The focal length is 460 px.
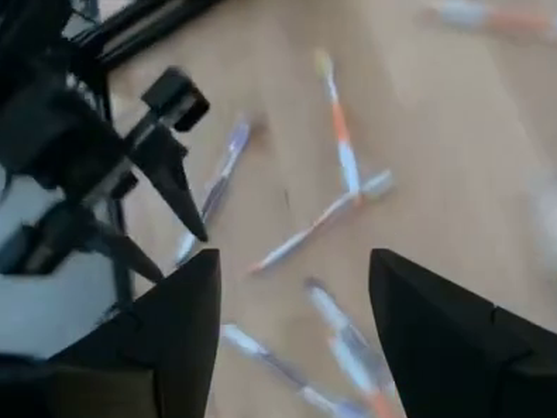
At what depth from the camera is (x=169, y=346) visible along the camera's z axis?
0.206 ft

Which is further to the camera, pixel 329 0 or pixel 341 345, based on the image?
pixel 329 0

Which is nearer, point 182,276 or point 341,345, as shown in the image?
point 182,276

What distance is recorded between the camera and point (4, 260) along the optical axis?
10.89 inches

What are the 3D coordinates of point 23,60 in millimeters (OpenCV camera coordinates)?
(-164, -95, 281)

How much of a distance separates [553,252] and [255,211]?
0.922 feet

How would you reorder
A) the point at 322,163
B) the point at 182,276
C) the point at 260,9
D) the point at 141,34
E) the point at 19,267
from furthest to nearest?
the point at 141,34
the point at 260,9
the point at 322,163
the point at 19,267
the point at 182,276

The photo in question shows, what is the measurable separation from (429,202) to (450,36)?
16.6 centimetres

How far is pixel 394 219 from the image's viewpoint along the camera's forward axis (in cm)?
44.1

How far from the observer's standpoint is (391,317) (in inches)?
3.70

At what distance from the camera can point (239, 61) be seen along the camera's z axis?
21.88 inches

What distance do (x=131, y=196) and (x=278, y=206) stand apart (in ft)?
0.716

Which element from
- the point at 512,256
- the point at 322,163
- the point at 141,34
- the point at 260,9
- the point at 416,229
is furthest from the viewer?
the point at 141,34

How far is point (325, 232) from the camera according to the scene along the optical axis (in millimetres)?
468

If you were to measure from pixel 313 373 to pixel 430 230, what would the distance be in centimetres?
17.5

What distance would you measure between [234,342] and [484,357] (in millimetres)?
447

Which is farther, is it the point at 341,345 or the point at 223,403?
the point at 223,403

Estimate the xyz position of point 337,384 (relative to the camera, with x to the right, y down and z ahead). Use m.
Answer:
(0.055, 0.164, 0.436)

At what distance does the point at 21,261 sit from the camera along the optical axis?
280 mm

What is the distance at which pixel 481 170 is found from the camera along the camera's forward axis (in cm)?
41.4

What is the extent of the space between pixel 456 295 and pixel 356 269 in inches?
14.61

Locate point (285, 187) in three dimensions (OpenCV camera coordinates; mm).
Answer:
(7, -24, 498)

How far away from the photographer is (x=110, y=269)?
0.587 m
